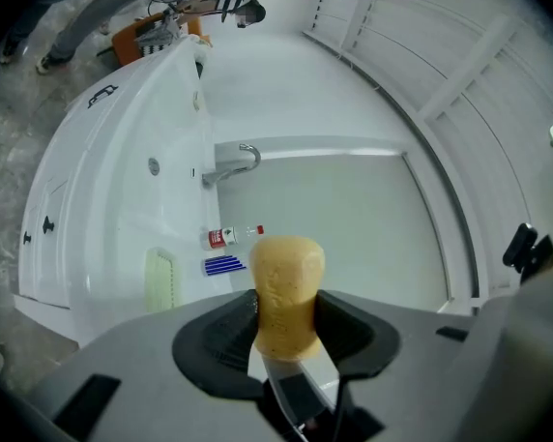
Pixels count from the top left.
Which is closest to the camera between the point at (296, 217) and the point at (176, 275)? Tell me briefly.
The point at (176, 275) is closer.

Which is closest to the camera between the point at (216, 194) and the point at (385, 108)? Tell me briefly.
The point at (216, 194) is closer.

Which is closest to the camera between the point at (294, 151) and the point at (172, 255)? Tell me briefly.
The point at (172, 255) is closer.

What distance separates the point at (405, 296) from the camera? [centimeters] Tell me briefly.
Maybe 75.1 centimetres.

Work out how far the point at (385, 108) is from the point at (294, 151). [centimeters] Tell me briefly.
Looks like 133.2 centimetres.

